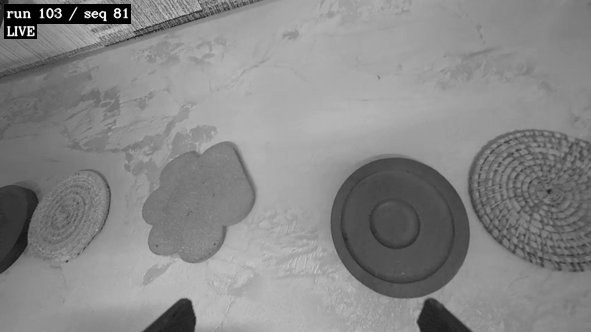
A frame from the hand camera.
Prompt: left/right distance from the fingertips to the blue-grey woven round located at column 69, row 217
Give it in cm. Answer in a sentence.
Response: The left-right offset of the blue-grey woven round located at column 69, row 217 with respect to the end effector is 27.8 cm left.

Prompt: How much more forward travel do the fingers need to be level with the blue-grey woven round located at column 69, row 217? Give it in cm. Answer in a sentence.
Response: Along the tool axis, the blue-grey woven round located at column 69, row 217 sits beyond the tool tip by 17.4 cm.

